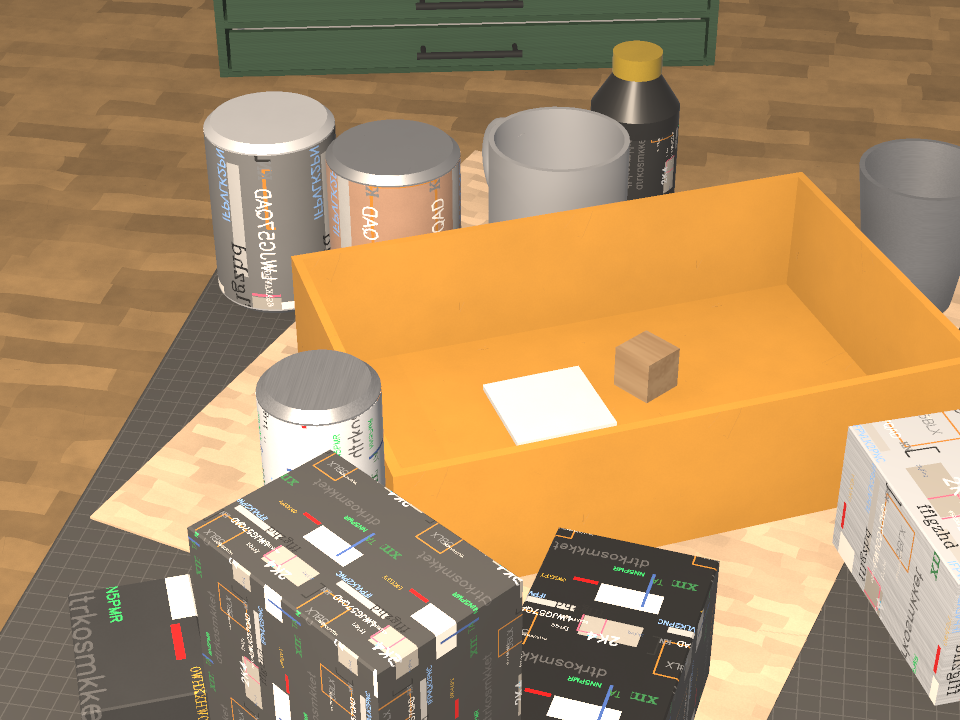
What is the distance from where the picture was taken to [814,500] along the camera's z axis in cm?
89.0

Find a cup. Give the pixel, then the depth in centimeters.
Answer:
[915,220], 99.4 centimeters

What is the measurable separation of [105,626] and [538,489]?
0.669ft

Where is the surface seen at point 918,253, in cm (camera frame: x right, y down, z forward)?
(24.6, -6.0, 100.8)

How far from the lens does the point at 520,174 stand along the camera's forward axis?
101.0 cm

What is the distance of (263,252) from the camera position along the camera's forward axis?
40.15 inches

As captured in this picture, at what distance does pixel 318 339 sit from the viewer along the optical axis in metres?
0.920

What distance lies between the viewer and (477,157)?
3.956 feet

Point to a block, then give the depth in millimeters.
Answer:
(646, 366), 955 millimeters

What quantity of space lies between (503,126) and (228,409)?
0.776ft

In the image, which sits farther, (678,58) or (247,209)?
(678,58)

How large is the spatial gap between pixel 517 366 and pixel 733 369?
119 mm

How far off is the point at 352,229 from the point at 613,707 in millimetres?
371

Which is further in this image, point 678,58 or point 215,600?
point 678,58

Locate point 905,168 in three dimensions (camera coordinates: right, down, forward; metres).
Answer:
(0.248, -0.112, 1.049)

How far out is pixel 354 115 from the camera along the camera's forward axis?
265.8cm

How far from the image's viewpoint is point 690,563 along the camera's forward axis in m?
0.762

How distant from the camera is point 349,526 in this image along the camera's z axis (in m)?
0.620

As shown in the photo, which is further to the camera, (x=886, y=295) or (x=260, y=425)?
(x=886, y=295)
